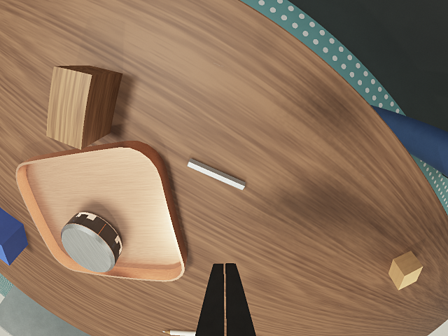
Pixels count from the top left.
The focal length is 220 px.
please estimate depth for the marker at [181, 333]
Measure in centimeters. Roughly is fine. I'd say 36 cm.
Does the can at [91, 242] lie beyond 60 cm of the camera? No.
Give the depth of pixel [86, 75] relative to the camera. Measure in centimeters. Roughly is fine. Its depth is about 14 cm.
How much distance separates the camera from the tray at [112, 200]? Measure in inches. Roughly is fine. It's roughly 10 in from the lens.
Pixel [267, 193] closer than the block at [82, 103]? No.
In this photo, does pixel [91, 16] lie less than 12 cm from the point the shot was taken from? No.
